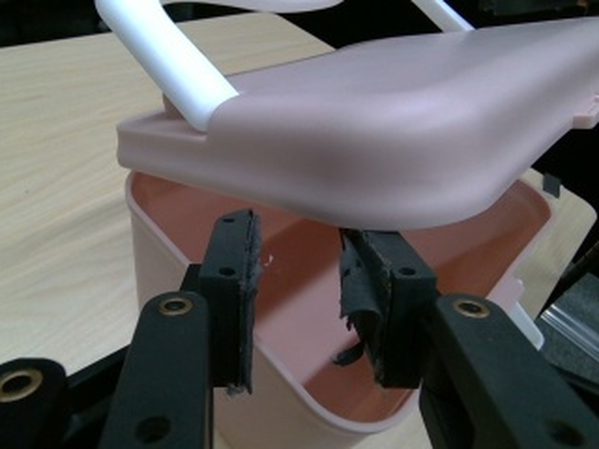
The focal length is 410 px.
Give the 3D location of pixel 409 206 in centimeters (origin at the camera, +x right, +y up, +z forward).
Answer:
(2.3, 0.4, 8.9)

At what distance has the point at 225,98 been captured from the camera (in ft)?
0.400

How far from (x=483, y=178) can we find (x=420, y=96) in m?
0.023

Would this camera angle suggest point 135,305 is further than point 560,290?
No

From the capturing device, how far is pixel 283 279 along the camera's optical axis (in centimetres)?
32.5

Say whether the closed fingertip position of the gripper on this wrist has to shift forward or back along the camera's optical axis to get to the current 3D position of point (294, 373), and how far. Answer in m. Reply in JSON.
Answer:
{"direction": "forward", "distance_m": 0.166}

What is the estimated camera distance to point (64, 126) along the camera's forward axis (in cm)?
38.4

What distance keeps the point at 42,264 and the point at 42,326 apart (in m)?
0.051

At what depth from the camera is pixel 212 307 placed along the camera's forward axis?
76 millimetres

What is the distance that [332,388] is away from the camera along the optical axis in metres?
0.277

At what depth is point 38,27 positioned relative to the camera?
65.69 inches

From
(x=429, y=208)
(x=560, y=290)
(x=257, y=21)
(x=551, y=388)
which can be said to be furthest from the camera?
(x=257, y=21)

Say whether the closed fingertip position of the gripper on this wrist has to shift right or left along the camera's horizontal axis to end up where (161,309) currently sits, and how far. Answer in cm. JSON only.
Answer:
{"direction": "left", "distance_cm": 2.4}

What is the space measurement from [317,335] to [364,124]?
23.9 centimetres

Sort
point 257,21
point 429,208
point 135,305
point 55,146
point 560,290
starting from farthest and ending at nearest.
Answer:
point 257,21
point 560,290
point 55,146
point 135,305
point 429,208

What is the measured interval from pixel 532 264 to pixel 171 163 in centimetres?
39.9

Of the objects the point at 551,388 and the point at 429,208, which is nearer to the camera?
the point at 551,388

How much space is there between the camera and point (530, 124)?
0.365 feet

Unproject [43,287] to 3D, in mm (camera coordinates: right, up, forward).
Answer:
(-178, -44, 267)

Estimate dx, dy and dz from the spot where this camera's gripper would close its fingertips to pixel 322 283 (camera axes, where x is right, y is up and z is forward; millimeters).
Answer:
(18, -46, 225)

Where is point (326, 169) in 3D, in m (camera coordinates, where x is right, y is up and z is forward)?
(0.006, 0.012, 0.092)

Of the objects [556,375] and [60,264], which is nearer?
[556,375]

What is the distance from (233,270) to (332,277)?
0.883 ft

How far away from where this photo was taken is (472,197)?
0.300 feet

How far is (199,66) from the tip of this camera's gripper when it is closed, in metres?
0.059

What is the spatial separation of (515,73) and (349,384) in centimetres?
22.8

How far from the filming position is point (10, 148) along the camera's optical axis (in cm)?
34.5
